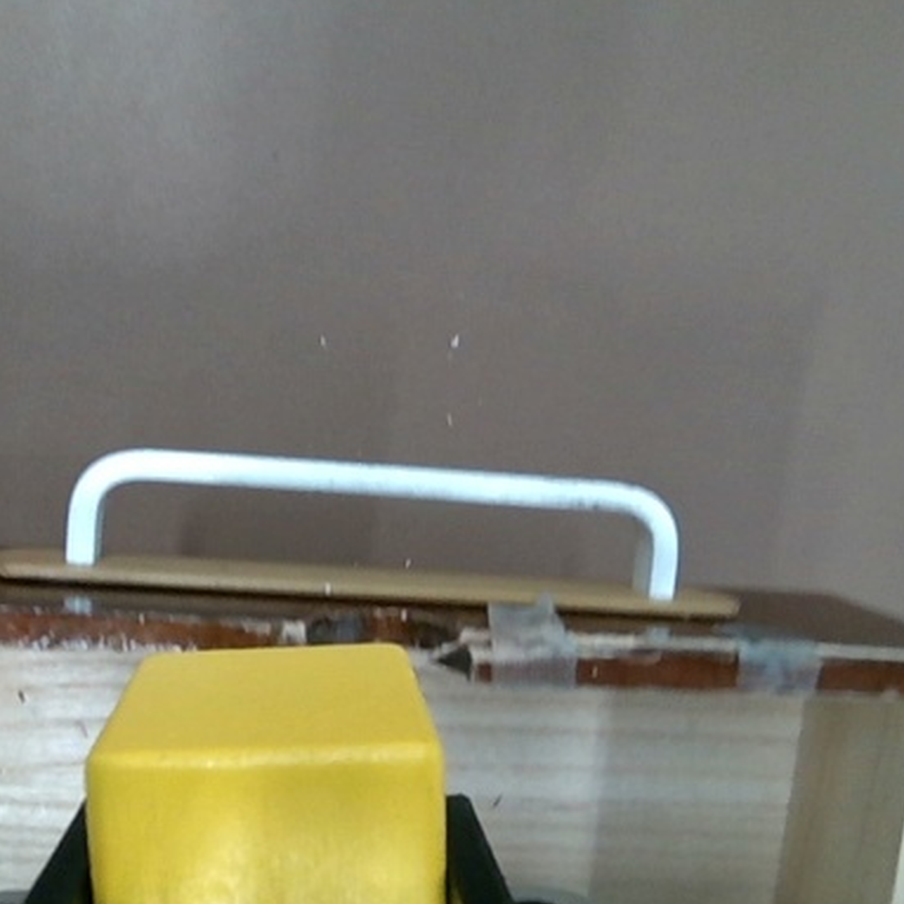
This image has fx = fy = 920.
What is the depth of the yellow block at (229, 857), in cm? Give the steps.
Actual size ≈ 4.9 cm
Edge pixels: (91, 860), (445, 854)
Apparent size = √((445 − 91)² + (860 − 854)²) = 354 px
Distance = focal length × actual size ÷ apparent size = 920 × 4.9 ÷ 354 = 12.7 cm
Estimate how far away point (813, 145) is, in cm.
38.2
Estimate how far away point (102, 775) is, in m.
0.123
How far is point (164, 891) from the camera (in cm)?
12.3
